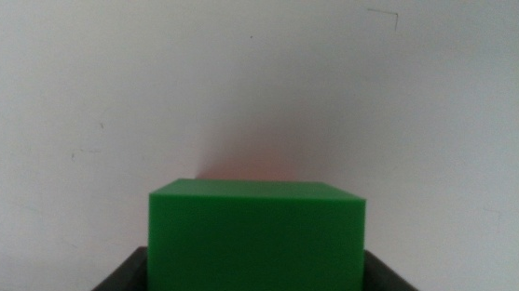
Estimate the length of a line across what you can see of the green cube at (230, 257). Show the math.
True size ≈ 5.3 cm
Endpoints: (148, 256), (363, 261)
Apparent size = √((363 − 148)² + (261 − 256)²) = 215 px
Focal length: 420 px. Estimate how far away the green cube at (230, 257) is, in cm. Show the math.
Distance = focal length × true size / apparent size = 420 × 5.3 / 215 = 10.4 cm
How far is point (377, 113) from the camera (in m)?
0.194
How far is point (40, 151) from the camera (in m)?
0.197
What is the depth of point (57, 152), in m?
0.197
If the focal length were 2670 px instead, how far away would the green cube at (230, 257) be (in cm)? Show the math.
Distance = focal length × true size / apparent size = 2670 × 5.3 / 215 = 65.8 cm
